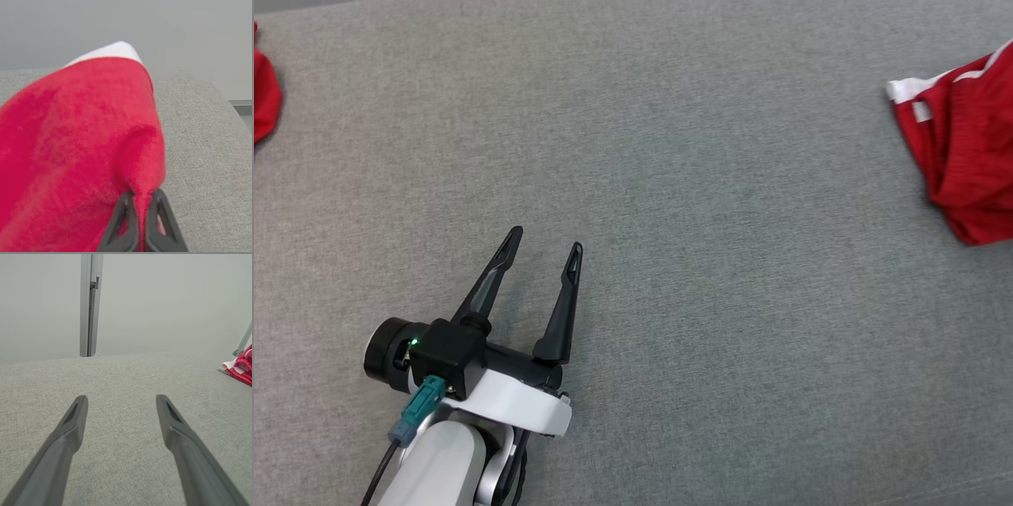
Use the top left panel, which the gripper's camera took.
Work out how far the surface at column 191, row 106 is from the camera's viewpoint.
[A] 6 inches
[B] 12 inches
B
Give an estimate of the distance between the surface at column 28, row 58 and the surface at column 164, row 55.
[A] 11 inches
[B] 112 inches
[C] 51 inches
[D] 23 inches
A
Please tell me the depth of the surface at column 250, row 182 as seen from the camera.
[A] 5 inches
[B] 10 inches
B
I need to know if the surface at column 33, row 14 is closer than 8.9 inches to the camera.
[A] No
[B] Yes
A
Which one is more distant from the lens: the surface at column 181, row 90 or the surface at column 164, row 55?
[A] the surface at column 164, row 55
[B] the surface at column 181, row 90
A
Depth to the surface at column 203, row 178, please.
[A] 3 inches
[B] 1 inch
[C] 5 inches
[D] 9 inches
D
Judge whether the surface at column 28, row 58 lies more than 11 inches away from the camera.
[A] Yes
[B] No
A
